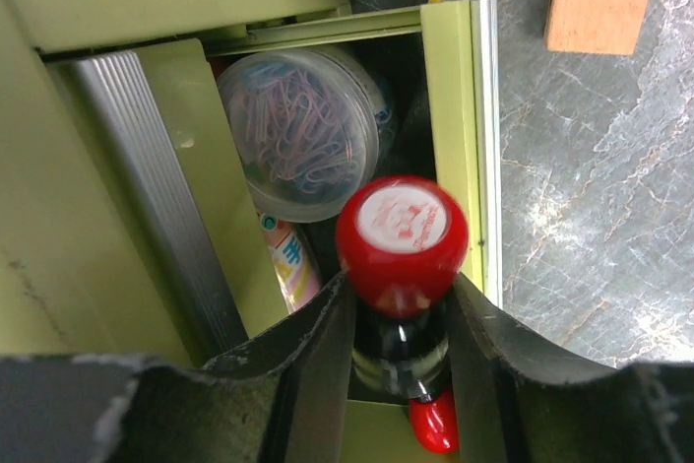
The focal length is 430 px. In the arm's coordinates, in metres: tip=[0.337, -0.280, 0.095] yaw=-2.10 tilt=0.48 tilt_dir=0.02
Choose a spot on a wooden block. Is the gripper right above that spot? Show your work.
Wooden block: pixel (595, 19)
Going straight down, the gripper lands at: (400, 281)
Gap right in the image: about 0.055 m
Gap up in the image: about 0.082 m
Image right, in the arm's axes = (cos(yaw), sin(yaw)) = (cos(-2.10), sin(-2.10)) = (-0.505, -0.863)
Image up, in the arm's axes = (-sin(yaw), cos(yaw)) = (0.863, -0.505)
Move = gap right * image right + gap up * image up = 0.055 * (-0.505, -0.863) + 0.082 * (0.863, -0.505) = (0.043, -0.089) m
Target = tip + move = (0.337, -0.280) + (0.043, -0.089) = (0.380, -0.369) m
Distance to move = sqrt(0.043^2 + (-0.089)^2) = 0.099 m
Lined up (within 0.02 m)? 0.099 >= 0.02, so no
